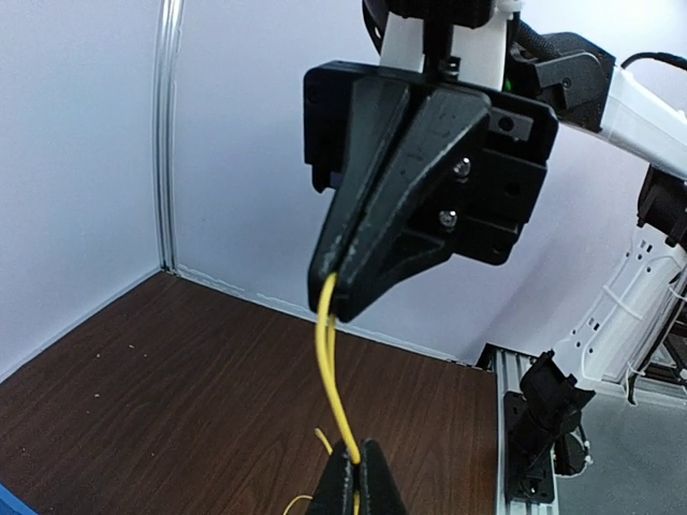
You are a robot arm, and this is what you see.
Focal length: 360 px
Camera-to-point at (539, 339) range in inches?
roughly 23.6 inches

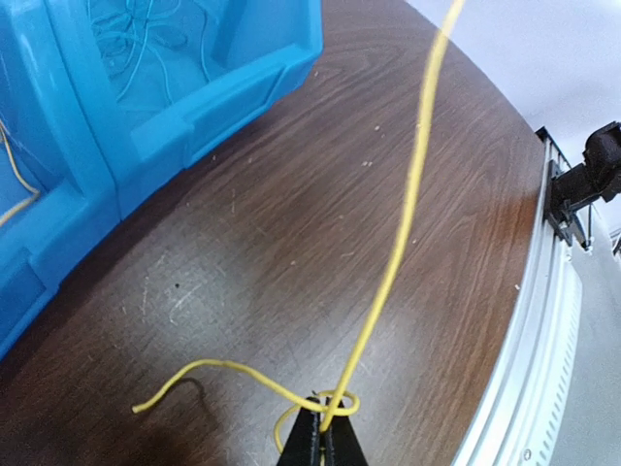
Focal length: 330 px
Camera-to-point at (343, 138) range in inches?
roughly 9.5 inches

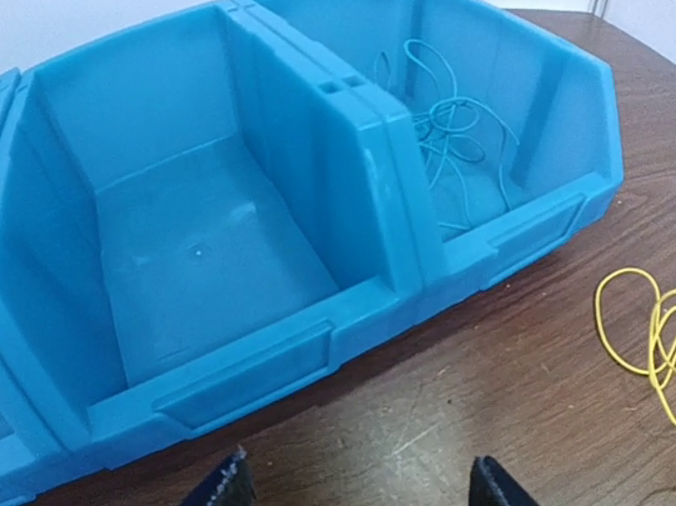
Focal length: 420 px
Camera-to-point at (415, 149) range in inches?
roughly 5.8 inches

